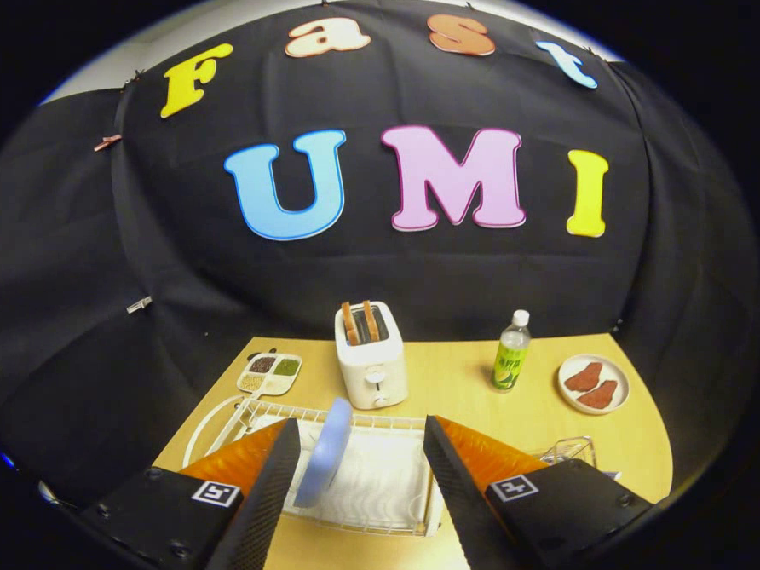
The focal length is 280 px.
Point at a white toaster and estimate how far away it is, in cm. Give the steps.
Pixel: (373, 360)
Endpoints: (339, 360), (403, 350)
Size in pixels = √((403 - 339)² + (360 - 350)²) = 65 px
Actual size ≈ 11.4 cm
Depth = focal length · actual size / size in pixels = 280 · 11.4 / 65 = 49.1 cm
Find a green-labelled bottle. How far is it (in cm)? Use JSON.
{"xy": [516, 335], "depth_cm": 47.1}
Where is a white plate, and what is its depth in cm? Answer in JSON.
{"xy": [578, 363], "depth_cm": 53.1}
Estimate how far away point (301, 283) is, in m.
0.753
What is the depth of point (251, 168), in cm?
57.4
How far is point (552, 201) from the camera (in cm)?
55.7
